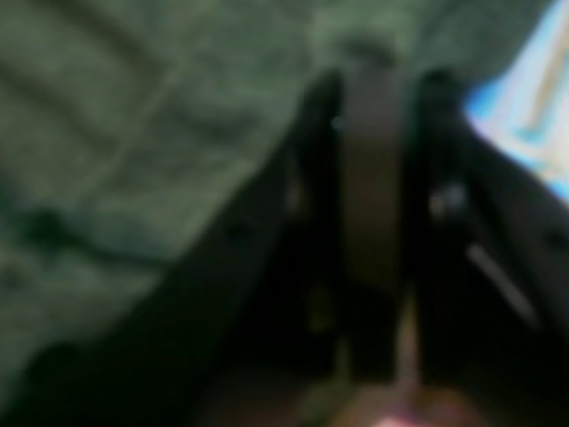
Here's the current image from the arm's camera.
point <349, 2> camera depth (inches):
5.5
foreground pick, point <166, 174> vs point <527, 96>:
point <527, 96>
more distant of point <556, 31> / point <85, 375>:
point <556, 31>
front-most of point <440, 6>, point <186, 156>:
point <440, 6>
